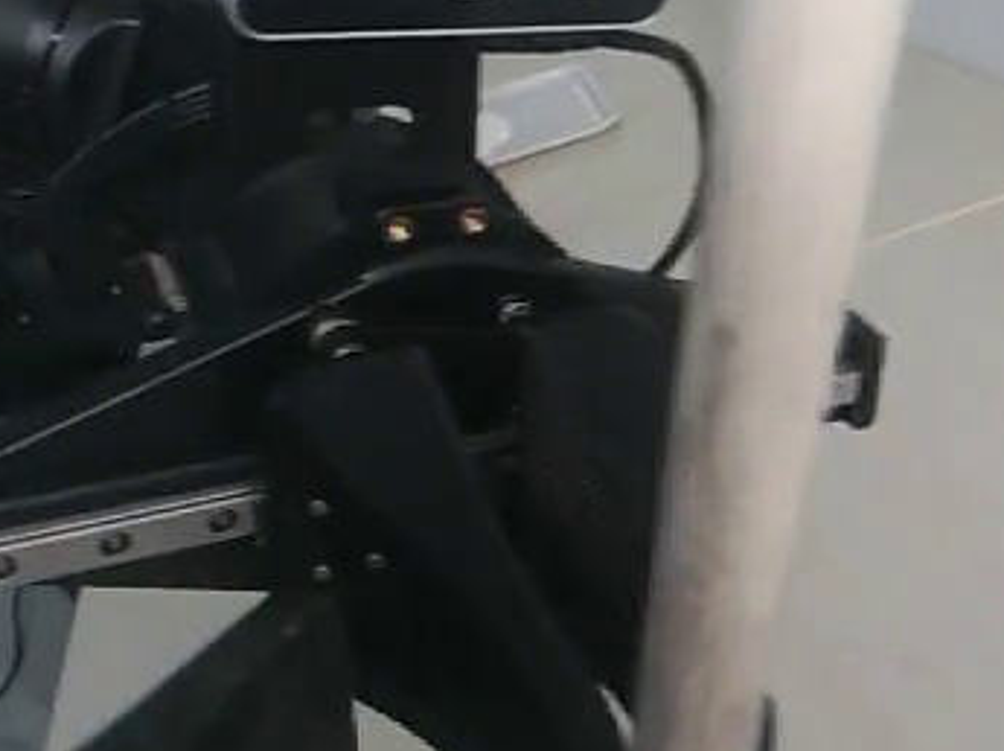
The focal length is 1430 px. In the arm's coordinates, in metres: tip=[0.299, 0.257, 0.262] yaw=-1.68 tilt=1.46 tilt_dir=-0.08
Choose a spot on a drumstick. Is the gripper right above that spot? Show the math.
Drumstick: pixel (795, 225)
Spot straight below the gripper: below the picture
Error right in the picture: about 0.013 m
Error up in the picture: about 0.006 m
Picture right, in the arm's axes = (cos(yaw), sin(yaw)) = (cos(-1.68), sin(-1.68)) = (-0.109, -0.994)
Picture up, in the arm's axes = (-sin(yaw), cos(yaw)) = (0.994, -0.109)
Move = error right * picture right + error up * picture up = 0.013 * (-0.109, -0.994) + 0.006 * (0.994, -0.109) = (0.005, -0.014) m
Target = tip + move = (0.299, 0.257) + (0.005, -0.014) = (0.304, 0.243) m
Distance to move = sqrt(0.005^2 + (-0.014)^2) = 0.015 m
Lined up (within 0.02 m)? 0.015 < 0.02, so yes
